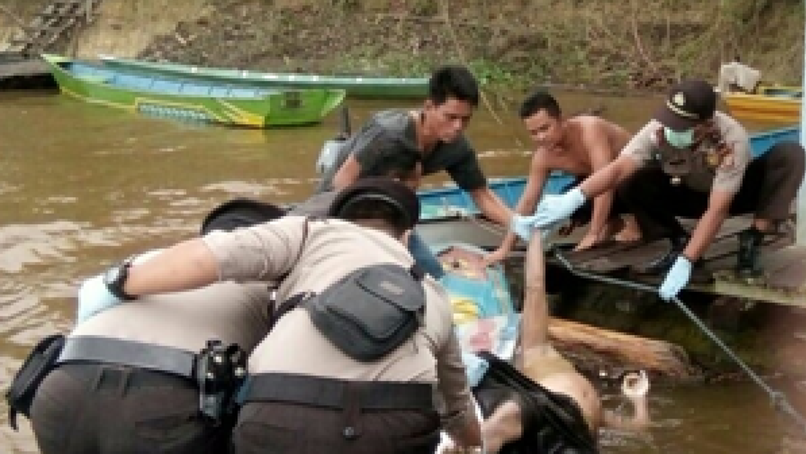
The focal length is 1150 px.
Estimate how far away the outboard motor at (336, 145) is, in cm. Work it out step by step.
Opposite edges: (348, 107), (318, 177)
Actual size ≈ 38.7 cm
Apparent size = √((348 - 318)² + (177 - 107)²) = 76 px
Depth = focal length · actual size / apparent size = 1150 · 38.7 / 76 = 585.6 cm
